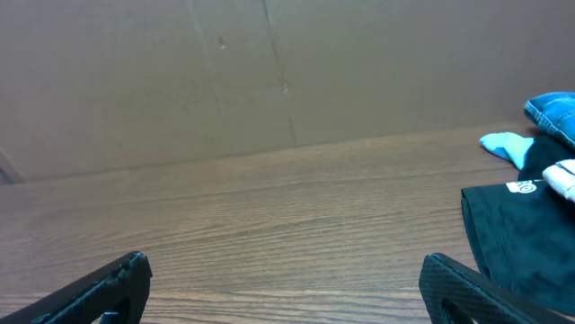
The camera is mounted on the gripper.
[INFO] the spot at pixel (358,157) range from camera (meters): 0.54
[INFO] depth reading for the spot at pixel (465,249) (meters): 0.31
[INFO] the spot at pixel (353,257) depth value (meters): 0.33
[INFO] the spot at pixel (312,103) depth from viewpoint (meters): 0.59
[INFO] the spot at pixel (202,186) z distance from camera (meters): 0.57
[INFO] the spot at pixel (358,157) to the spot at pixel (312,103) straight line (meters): 0.15
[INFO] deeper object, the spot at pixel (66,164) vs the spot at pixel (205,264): spot at pixel (66,164)
